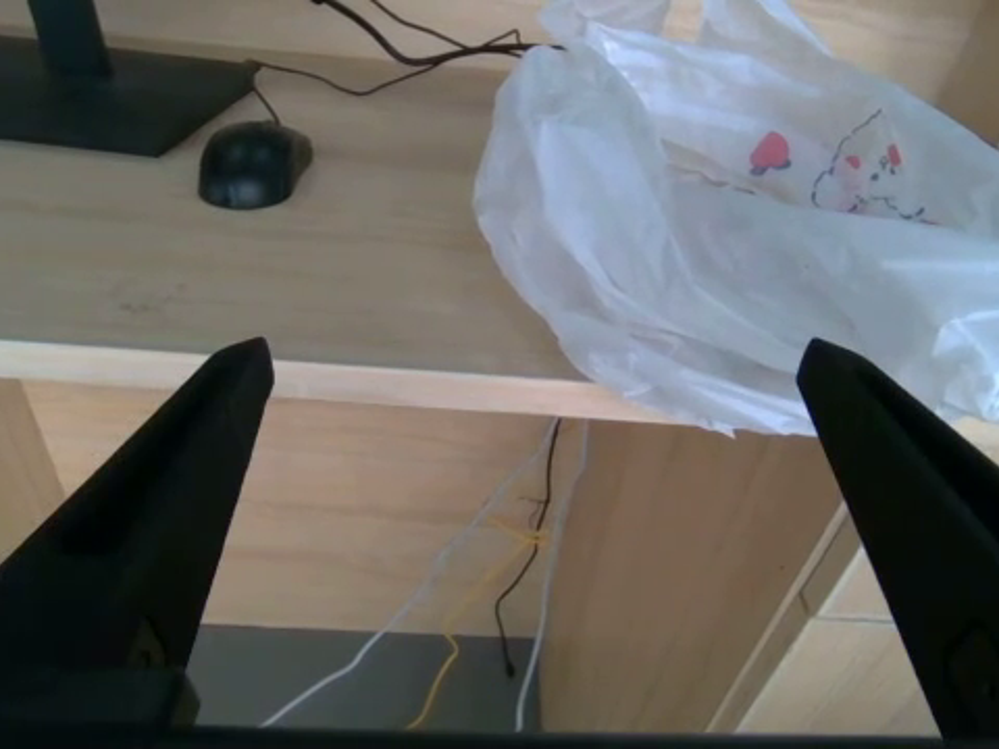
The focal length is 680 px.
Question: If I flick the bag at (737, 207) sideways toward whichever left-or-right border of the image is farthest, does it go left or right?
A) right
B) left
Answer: B

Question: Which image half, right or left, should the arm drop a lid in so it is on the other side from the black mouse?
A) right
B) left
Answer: A

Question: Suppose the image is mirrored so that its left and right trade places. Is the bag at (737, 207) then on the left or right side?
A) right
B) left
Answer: B

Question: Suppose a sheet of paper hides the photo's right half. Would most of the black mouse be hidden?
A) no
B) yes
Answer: A

